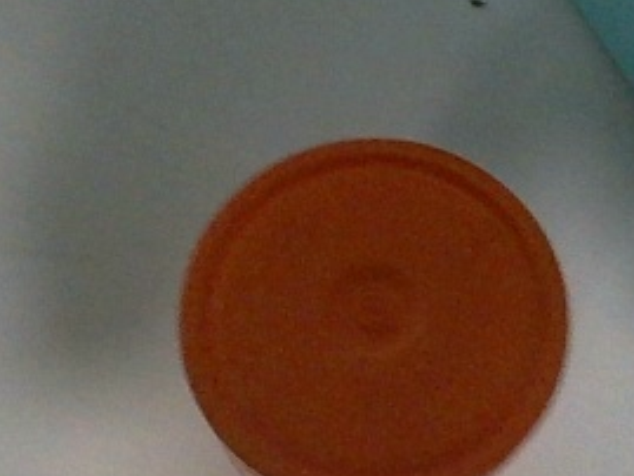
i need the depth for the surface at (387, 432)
Looks like 10.2 cm.
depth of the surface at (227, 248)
Depth: 11.3 cm.
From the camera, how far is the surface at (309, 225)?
11.4 cm, roughly.
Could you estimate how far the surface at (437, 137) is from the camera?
I'd estimate 21.3 cm.
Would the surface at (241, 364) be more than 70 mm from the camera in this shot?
yes
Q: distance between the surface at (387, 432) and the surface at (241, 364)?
It's about 1.8 cm.
